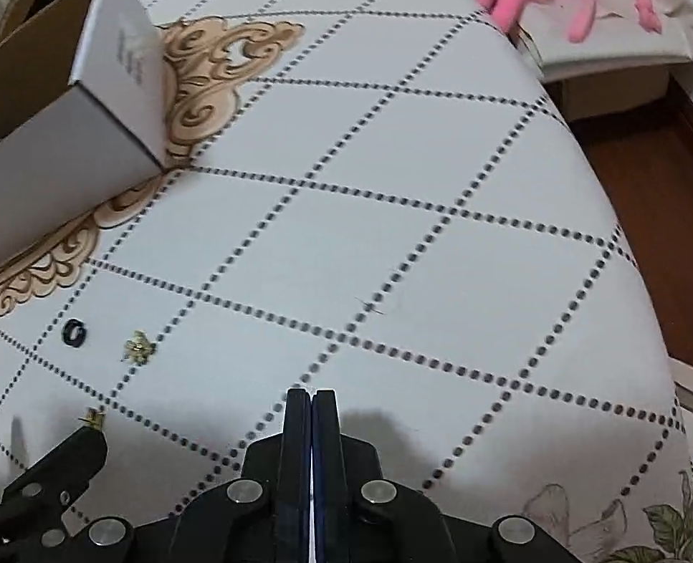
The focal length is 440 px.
In the real scene, the spot at pixel (589, 439) and the spot at pixel (140, 150) are separated by 0.215 m, point to point.
From where the picture was taken, the spot at pixel (15, 501) is about 0.094 m away.
As for the spot at pixel (140, 150) and the spot at pixel (28, 512), the farther away is the spot at pixel (140, 150).
